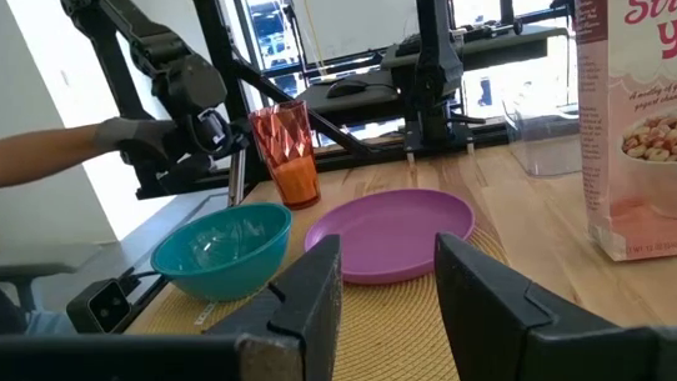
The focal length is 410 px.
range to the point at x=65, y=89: 243 centimeters
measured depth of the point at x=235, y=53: 73 centimeters
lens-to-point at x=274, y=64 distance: 363 centimeters
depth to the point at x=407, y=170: 71 centimeters
